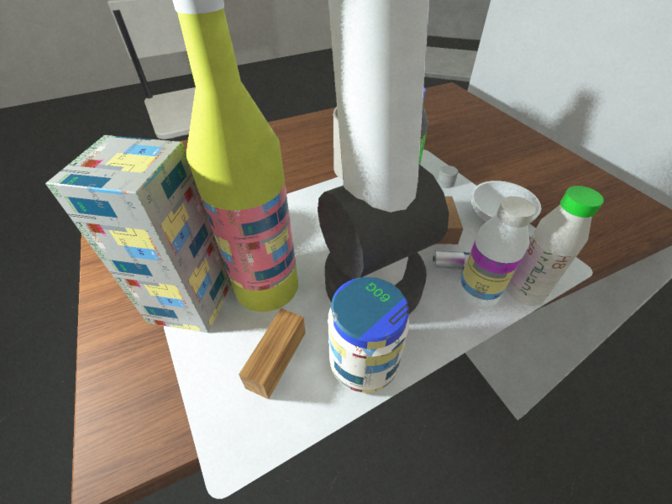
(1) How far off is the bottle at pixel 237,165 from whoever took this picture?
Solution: 26.9 centimeters
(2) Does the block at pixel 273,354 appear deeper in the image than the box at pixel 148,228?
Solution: Yes
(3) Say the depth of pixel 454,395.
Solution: 119.4 centimeters
